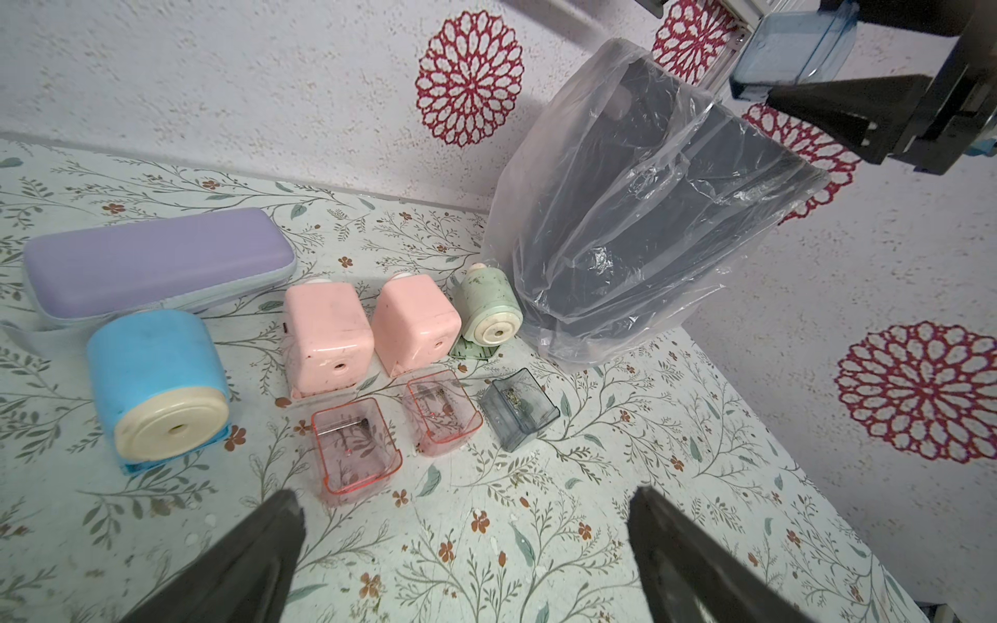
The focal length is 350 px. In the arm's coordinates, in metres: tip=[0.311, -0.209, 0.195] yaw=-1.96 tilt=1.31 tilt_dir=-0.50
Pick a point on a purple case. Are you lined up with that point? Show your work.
Purple case: pixel (188, 262)
Spot straight below the gripper: (356, 615)
Error right in the image ≈ -0.182 m
Error up in the image ≈ 0.187 m
Image right, in the arm's axes = (cos(yaw), sin(yaw)) = (cos(-1.96), sin(-1.96)) = (-0.379, -0.925)
Image up, in the arm's axes = (-sin(yaw), cos(yaw)) = (0.925, -0.379)
Move = error right × image right + error up × image up = -0.182 × (-0.379, -0.925) + 0.187 × (0.925, -0.379) = (0.242, 0.097) m
Goal = tip + move = (0.311, -0.209) + (0.242, 0.097) = (0.553, -0.112) m
Distance to move = √(0.242² + 0.097²) = 0.261 m
Lined up (within 0.02 m)? 0.261 ≥ 0.02, so no
